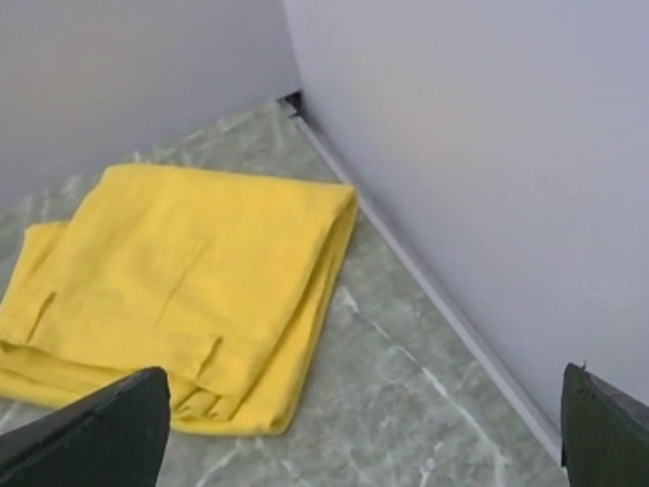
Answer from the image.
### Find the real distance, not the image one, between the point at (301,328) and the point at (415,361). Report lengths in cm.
9.7 centimetres.

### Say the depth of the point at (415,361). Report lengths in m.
0.545 metres.

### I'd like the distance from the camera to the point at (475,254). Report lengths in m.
0.536 metres.

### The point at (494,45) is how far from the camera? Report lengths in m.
0.394 metres.

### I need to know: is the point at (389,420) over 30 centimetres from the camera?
Yes.

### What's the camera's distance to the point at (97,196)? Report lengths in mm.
673 millimetres.

